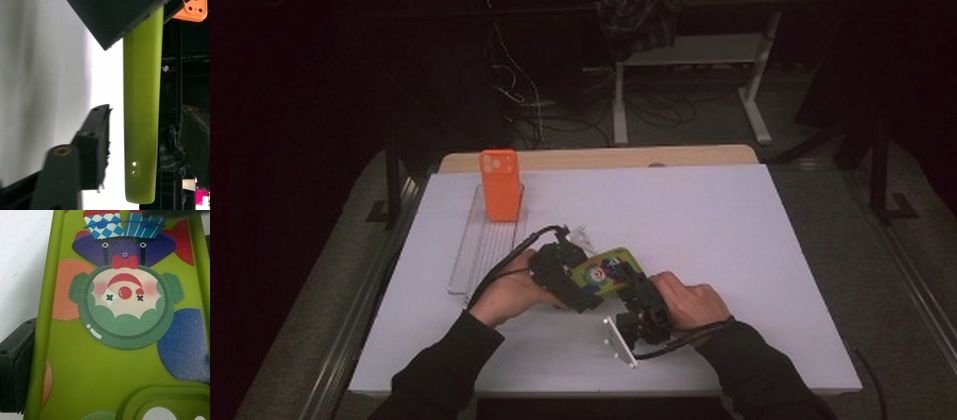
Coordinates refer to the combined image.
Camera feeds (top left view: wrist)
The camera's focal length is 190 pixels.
Operator: What's the z-distance of the case at (142, 108) from the camera? No need to be exact.
Robot: 3 in.
Operator: How far into the scene is the spot at (17, 45), counting from the camera? No need to be exact.
Robot: 5 in.
Operator: whats closer to the camera the spot at (143, 174) or the spot at (63, 60)
Robot: The spot at (143, 174).
Operator: I want the one farther from the camera, the spot at (19, 19) or the spot at (75, 122).
Robot: The spot at (75, 122).
Operator: How much distance separates the camera from the spot at (39, 115)? No need to be exact.
Robot: 5 in.
Operator: Guess how far the spot at (16, 73) is from the lens. No need to be exact.
Robot: 5 in.
